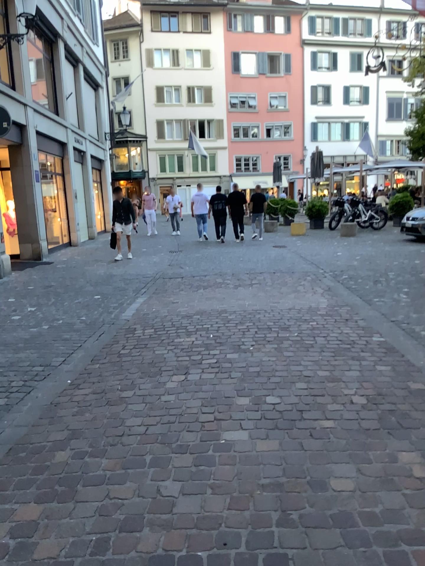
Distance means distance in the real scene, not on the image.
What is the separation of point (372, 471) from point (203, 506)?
0.79 m

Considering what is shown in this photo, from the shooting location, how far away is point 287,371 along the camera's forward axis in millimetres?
3461

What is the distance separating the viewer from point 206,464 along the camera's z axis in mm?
2262

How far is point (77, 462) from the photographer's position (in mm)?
2369

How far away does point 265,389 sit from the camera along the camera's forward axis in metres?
3.15

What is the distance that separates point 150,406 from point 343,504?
142cm

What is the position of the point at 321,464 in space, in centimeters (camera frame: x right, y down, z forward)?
(51, 88, 220)

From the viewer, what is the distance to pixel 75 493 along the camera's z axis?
6.90 feet

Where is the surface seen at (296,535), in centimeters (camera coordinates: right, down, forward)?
(32, 97, 175)

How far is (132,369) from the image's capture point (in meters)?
3.74

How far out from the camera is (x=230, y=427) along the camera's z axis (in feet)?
8.64

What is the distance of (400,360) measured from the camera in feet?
11.9

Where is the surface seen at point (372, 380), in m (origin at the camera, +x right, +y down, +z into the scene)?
(1.10, 0.71, 3.22)

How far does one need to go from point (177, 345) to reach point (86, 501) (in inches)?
91.0

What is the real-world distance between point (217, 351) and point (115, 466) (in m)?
1.84

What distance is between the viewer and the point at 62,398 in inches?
128
